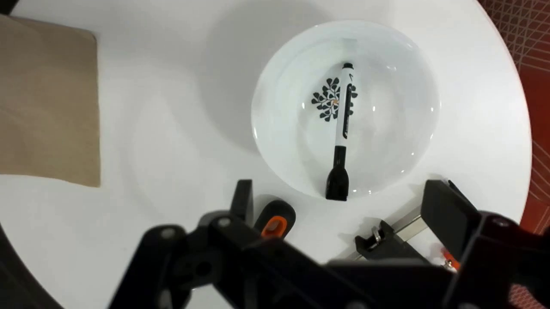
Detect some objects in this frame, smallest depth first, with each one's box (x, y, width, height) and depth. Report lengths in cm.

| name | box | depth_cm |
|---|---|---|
| white bowl | [251, 21, 189, 177] | 30.3 |
| brown paper napkin | [0, 15, 100, 172] | 31.6 |
| black orange tool handle | [254, 200, 42, 38] | 33.8 |

